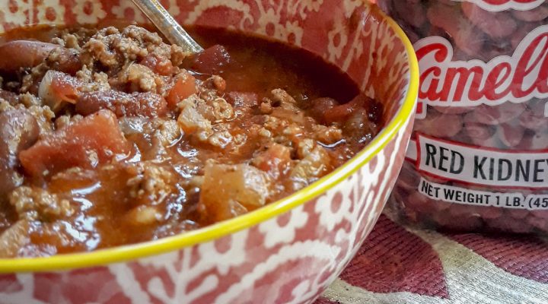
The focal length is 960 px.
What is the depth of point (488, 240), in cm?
26.1
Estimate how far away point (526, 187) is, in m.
0.258
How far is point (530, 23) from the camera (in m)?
0.242
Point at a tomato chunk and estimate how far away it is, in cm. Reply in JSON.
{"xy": [77, 146], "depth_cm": 22.1}
